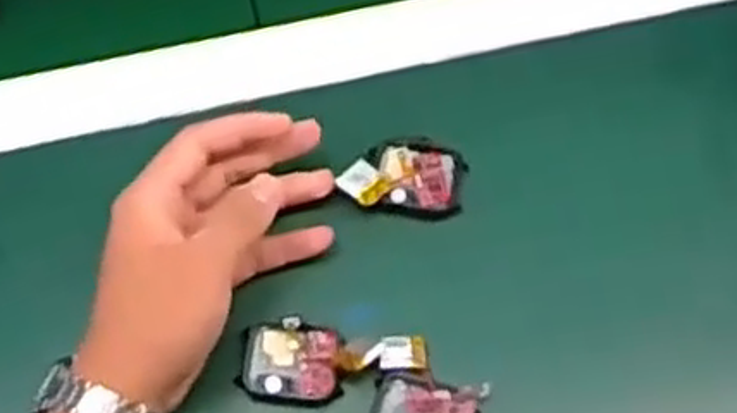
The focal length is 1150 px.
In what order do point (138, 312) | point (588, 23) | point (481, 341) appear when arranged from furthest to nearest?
point (588, 23) > point (481, 341) > point (138, 312)

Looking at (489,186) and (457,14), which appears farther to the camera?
(457,14)

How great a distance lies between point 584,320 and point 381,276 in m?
0.097

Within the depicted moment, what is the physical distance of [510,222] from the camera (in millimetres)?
554

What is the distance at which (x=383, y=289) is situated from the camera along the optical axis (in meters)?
0.548

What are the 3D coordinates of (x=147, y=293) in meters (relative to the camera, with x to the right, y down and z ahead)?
(-0.092, 0.036, 0.484)

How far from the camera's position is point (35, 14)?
617 mm

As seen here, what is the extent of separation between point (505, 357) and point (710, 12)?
214mm

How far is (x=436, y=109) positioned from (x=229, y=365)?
168mm

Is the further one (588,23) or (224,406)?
(588,23)

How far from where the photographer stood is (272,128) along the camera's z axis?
51.8 centimetres

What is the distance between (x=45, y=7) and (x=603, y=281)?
326mm

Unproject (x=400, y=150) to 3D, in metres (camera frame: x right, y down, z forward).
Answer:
(0.016, -0.028, 0.572)

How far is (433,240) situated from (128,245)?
0.487 feet

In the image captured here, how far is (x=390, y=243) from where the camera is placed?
0.554m

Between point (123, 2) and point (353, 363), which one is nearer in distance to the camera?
point (353, 363)

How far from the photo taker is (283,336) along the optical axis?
1.742ft

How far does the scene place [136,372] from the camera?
1.570 ft

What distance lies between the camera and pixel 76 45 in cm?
62.5

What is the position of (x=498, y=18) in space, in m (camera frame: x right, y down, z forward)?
(0.072, -0.104, 0.634)

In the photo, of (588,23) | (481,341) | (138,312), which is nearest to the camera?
(138,312)

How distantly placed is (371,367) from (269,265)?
2.60 inches

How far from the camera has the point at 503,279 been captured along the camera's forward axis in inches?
21.59
